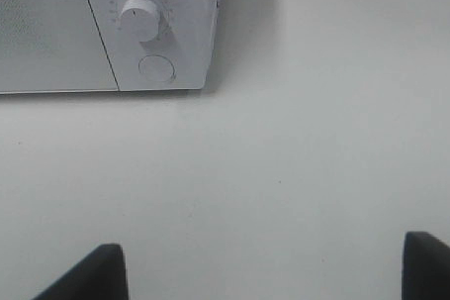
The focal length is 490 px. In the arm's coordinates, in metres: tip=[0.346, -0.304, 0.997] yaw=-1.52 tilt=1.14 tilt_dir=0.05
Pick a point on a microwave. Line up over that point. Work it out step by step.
Microwave: at (60, 3)
Spot straight below the gripper: below the picture
Gap right in the picture ≈ -0.168 m
Gap up in the picture ≈ 0.341 m
Picture right, in the arm's axes = (cos(yaw), sin(yaw)) = (cos(-1.52), sin(-1.52)) = (0.051, -0.999)
Picture up, in the arm's axes = (-sin(yaw), cos(yaw)) = (0.999, 0.051)
Move = gap right · picture right + gap up · picture up = -0.168 · (0.051, -0.999) + 0.341 · (0.999, 0.051) = (0.332, 0.185) m
New position = tip + move = (0.346, -0.304) + (0.332, 0.185) = (0.678, -0.119) m
Length of the move = √(0.332² + 0.185²) = 0.380 m
Lined up before the move (within 0.02 m)? 0.380 ≥ 0.02, so no
